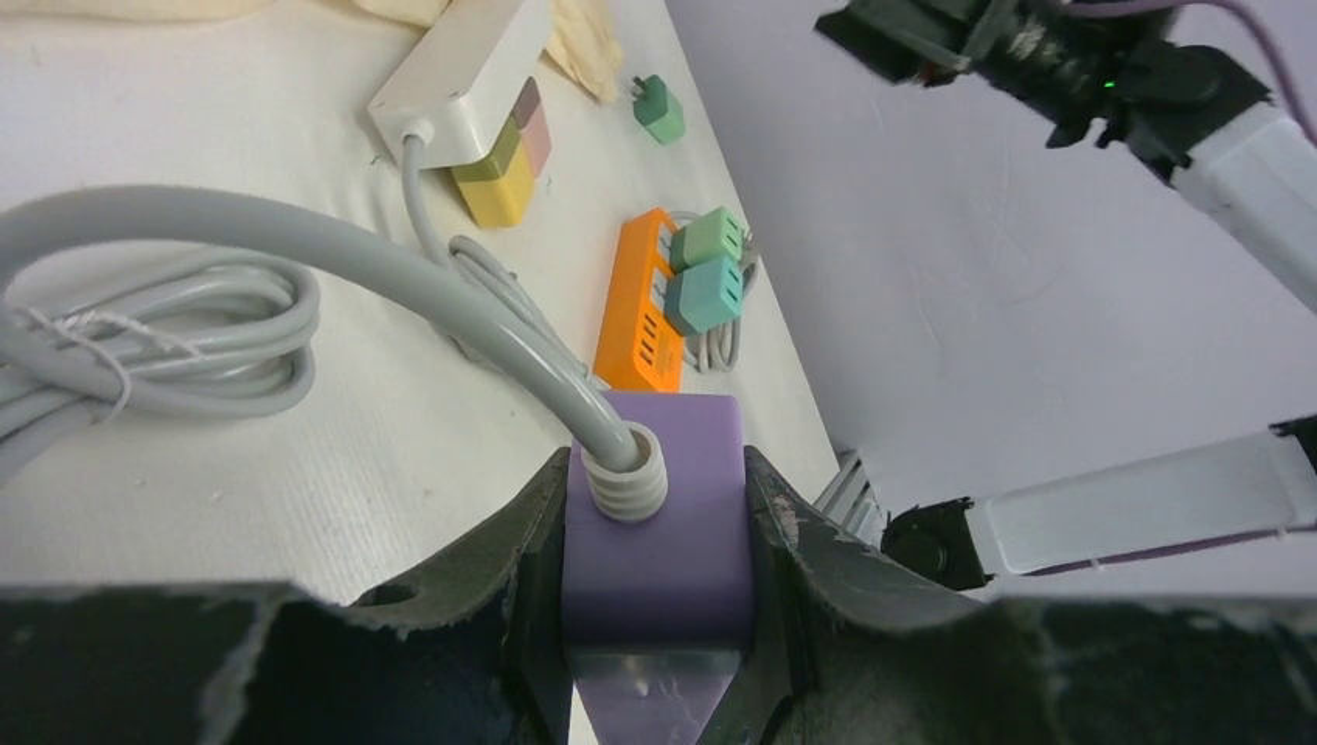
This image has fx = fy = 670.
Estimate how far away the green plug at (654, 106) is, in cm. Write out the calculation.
Real span ≈ 6.2 cm
Edge pixels: (635, 78), (676, 138)
Span in pixels = √((676 - 635)² + (138 - 78)²) = 73 px
Distance = focal length × real span / span in pixels = 670 × 6.2 / 73 = 56.9 cm
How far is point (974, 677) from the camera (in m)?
0.041
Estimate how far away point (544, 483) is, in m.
0.117
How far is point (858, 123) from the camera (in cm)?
76.4
